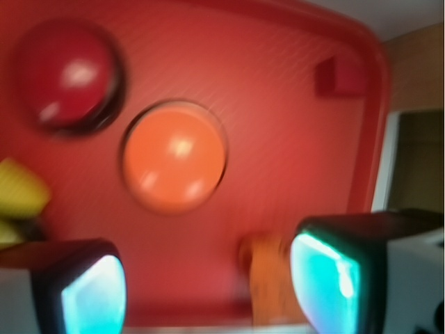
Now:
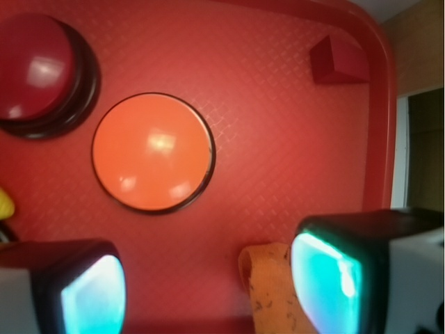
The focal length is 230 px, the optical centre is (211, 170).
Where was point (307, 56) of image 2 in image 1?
[314, 69]
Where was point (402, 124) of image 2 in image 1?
[391, 135]
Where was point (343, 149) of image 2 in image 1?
[336, 156]
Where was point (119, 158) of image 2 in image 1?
[148, 160]
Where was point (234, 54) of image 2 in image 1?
[249, 65]
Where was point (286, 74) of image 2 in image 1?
[293, 85]
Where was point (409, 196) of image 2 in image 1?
[390, 197]
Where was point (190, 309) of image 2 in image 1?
[197, 288]
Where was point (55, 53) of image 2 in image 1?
[91, 60]
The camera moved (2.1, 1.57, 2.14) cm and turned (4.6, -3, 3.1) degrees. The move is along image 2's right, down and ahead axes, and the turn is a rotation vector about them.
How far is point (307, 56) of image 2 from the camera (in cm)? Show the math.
Match in image 1: (314, 69)
Lens distortion: small
Corrected for the turn = (314, 69) rotated by (-4.6, 3, -3.1) degrees = (320, 83)
Parallax in y = 83 - 56 = 27 px
Pixels from centre = 83 - 170 = -87 px
Depth = (focal length * move down - pixels from centre * move ahead) / parallax = (230 * 1.57 - (-87) * 2.14) / 27 = (361.1 - (-186.18)) / 27 = 547.28 / 27 = 20.3 cm
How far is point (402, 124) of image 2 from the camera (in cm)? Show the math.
Match in image 1: (391, 135)
Lens distortion: too large to triangulate
Depth ≈ 22.3 cm
